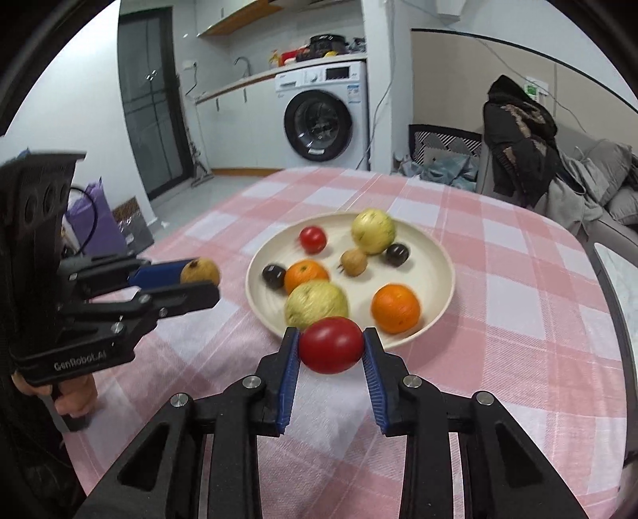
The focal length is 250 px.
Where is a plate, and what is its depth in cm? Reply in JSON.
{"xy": [428, 269], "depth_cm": 23.9}
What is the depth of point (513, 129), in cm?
61.4
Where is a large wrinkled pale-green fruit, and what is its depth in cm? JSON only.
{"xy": [373, 231], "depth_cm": 24.0}
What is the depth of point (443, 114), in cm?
130.7
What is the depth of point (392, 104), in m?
1.052
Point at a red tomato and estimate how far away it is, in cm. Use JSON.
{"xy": [331, 345], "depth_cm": 10.3}
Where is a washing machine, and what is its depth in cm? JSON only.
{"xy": [322, 102], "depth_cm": 114.0}
